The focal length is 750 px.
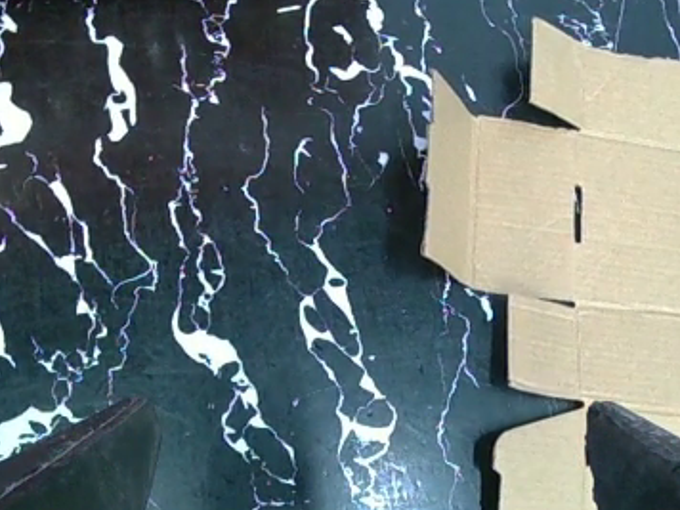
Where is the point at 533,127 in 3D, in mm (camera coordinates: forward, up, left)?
(375, 64, -97)

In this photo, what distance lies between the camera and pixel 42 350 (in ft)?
1.028

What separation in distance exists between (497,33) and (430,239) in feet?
0.445

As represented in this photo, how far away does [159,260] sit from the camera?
33.1 cm

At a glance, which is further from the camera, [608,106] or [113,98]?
[608,106]

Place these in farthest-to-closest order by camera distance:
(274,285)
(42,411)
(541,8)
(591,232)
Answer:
(541,8) > (591,232) > (274,285) > (42,411)

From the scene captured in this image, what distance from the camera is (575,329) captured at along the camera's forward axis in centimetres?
34.5

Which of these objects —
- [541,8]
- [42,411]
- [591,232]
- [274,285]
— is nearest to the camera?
[42,411]

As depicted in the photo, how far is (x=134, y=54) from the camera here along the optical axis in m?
0.359

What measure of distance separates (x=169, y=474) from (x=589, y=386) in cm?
19.2

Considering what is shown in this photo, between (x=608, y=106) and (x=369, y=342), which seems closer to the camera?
(x=369, y=342)

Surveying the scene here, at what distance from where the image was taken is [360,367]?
329mm

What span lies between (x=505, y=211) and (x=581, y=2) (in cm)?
13.2

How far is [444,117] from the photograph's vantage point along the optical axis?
344 millimetres

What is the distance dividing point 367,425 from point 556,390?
89 mm

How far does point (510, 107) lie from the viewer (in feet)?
1.242

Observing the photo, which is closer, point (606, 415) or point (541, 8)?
point (606, 415)

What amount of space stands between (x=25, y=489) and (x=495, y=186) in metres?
0.299

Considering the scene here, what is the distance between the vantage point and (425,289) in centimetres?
34.4

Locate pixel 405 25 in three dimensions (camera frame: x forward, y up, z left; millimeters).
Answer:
(384, 115, -34)

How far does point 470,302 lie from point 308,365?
82 millimetres

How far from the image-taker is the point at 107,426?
4.85 inches

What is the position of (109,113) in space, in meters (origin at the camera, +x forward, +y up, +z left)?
(0.349, 0.063, 0.104)
